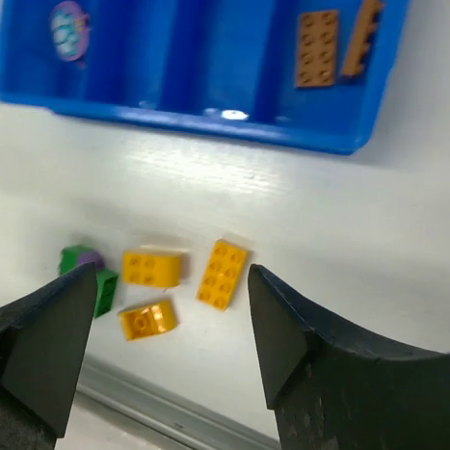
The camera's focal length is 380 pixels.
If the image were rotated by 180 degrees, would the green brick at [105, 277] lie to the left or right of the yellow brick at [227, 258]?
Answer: Right.
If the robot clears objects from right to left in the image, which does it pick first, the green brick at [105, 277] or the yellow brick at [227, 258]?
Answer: The yellow brick.
